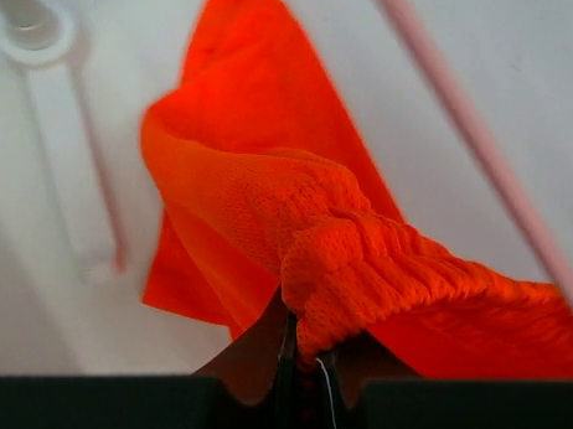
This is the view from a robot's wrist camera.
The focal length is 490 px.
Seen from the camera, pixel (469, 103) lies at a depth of 0.402 metres.
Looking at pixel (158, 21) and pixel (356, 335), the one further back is pixel (158, 21).
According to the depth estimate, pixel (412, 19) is 0.413 metres from the camera.
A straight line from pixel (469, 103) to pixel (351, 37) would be 0.113 metres long.
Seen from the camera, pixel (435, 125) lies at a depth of 0.396 metres.
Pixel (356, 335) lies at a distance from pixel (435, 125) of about 0.332 metres.
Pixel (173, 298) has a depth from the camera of 0.348 metres.
